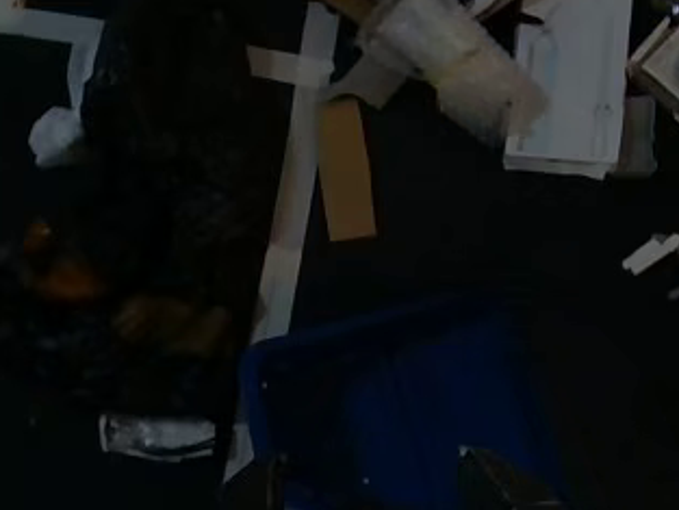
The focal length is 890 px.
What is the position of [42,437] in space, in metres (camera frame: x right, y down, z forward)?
(-0.237, 0.146, 0.685)

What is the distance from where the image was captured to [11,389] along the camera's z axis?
694 mm

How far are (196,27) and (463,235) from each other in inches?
10.58

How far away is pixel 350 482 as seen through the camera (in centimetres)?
66.2

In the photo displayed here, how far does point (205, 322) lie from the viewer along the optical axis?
2.206 feet

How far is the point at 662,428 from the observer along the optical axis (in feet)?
2.241

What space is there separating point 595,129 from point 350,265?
22.8 centimetres

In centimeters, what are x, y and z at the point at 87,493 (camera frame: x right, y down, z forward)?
(-19.8, 18.9, 67.3)

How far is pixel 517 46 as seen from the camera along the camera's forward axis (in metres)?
0.760

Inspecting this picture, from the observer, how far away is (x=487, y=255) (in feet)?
2.376

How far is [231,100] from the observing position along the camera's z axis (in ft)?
2.316

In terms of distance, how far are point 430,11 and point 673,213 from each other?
0.257 m

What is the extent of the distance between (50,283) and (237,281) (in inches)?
5.77

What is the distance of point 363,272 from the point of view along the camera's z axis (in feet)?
2.362

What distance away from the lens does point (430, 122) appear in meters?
0.759

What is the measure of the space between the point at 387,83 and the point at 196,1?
0.552ft

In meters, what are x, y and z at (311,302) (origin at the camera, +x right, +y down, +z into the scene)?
(-0.022, 0.040, 0.712)

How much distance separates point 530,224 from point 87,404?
383mm
